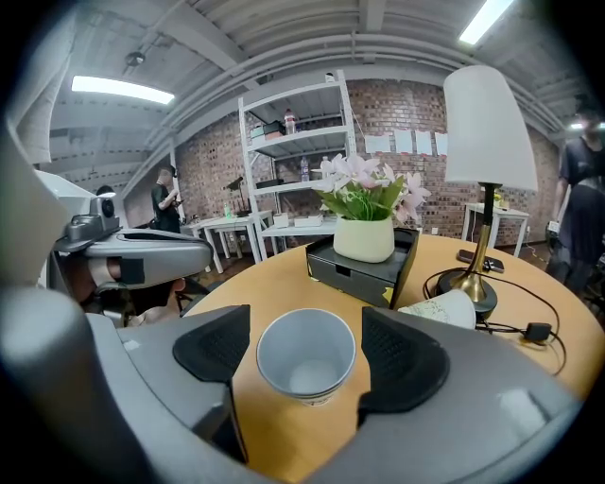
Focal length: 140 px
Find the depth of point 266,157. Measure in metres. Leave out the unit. 1.732
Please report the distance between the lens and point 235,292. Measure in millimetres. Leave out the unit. 309
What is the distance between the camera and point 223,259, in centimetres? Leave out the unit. 239.4
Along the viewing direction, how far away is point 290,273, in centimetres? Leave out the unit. 36.9
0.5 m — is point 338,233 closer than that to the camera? yes
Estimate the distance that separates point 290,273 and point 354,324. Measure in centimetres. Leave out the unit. 21.0
